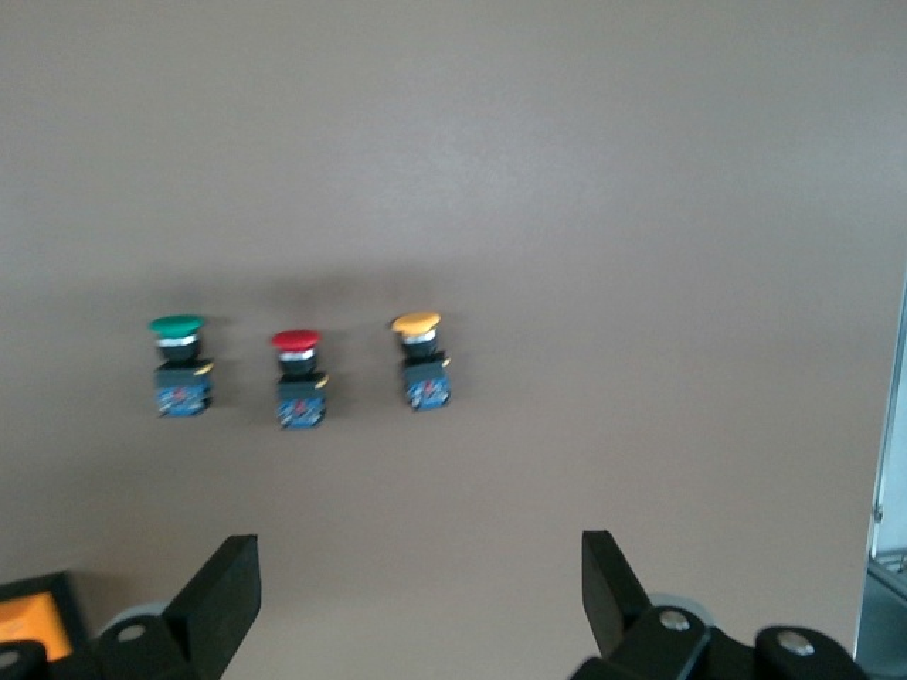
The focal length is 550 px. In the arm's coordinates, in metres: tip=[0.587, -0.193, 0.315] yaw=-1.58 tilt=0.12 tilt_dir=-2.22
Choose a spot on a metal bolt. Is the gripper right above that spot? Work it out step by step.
Metal bolt: pixel (791, 641)
Going straight down, the gripper lands at: (404, 346)
Offset right in the image ≈ 0.062 m
Offset up in the image ≈ 0.020 m, after correcting for the viewing angle (in raw pixels, the point is below the landing spot)
Image right, in the arm's axes = (cos(yaw), sin(yaw)) = (cos(-1.58), sin(-1.58)) = (-0.009, -1.000)
Image up, in the arm's axes = (-sin(yaw), cos(yaw)) = (1.000, -0.009)
Move = offset right · image right + offset up · image up = 0.062 · (-0.009, -1.000) + 0.020 · (1.000, -0.009) = (0.019, -0.062) m
Target = tip + move = (0.587, -0.193) + (0.019, -0.062) = (0.606, -0.255) m
Distance to move = √(0.019² + (-0.062)²) = 0.065 m
Lined up (within 0.02 m)? 0.065 ≥ 0.02, so no
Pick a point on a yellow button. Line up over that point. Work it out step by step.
Yellow button: pixel (420, 322)
Going straight down, the gripper lands at: (404, 346)
Offset right in the image ≈ 0.014 m
Offset up in the image ≈ 0.020 m
Image right, in the arm's axes = (cos(yaw), sin(yaw)) = (cos(-1.58), sin(-1.58)) = (-0.009, -1.000)
Image up, in the arm's axes = (-sin(yaw), cos(yaw)) = (1.000, -0.009)
Move = offset right · image right + offset up · image up = 0.014 · (-0.009, -1.000) + 0.020 · (1.000, -0.009) = (0.020, -0.014) m
Target = tip + move = (0.587, -0.193) + (0.020, -0.014) = (0.607, -0.207) m
Distance to move = √(0.020² + (-0.014)²) = 0.024 m
Lined up already (within 0.02 m)? 0.024 ≥ 0.02, so no
